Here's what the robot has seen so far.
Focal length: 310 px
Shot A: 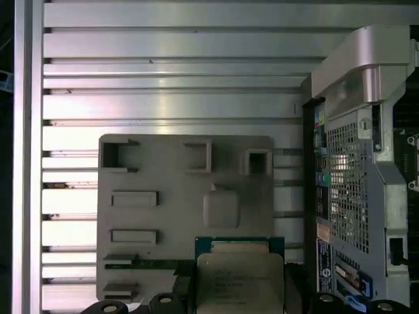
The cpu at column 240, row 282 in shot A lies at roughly 6 inches from the camera.
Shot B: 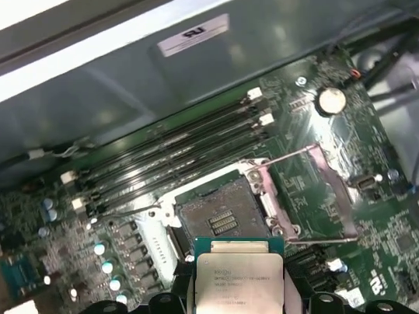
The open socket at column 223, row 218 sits 9 inches from the camera.
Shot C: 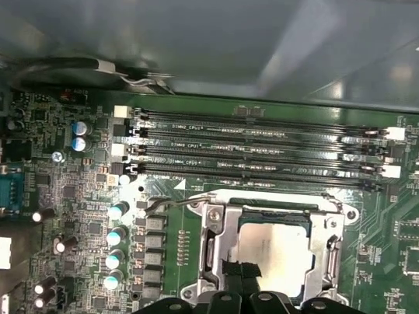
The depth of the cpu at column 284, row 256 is 7 inches.
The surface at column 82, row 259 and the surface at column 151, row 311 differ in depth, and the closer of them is the surface at column 151, row 311.
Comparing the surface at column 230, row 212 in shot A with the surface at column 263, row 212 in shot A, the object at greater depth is the surface at column 263, row 212 in shot A.
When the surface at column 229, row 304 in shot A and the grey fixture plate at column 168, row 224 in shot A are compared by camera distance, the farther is the grey fixture plate at column 168, row 224 in shot A.
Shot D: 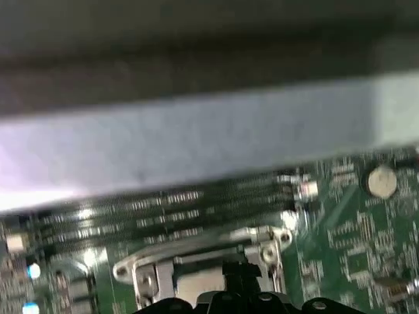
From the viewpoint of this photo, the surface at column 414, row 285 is 8 inches away.
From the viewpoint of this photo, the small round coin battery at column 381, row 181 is 7 inches away.
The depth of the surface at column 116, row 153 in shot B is 9 inches.
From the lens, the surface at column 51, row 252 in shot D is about 6 inches away.
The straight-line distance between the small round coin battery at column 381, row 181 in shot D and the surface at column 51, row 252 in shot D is 8 inches.
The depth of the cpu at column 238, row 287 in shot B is 6 inches.
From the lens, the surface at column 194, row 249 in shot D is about 7 inches away.
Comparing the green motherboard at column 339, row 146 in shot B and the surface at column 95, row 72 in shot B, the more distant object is the green motherboard at column 339, row 146 in shot B.
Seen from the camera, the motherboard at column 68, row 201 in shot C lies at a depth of 7 inches.
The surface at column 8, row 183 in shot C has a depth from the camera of 7 inches.
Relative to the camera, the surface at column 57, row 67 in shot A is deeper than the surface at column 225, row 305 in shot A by 10 inches.
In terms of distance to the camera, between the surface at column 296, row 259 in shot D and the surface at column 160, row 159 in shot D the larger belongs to the surface at column 296, row 259 in shot D.
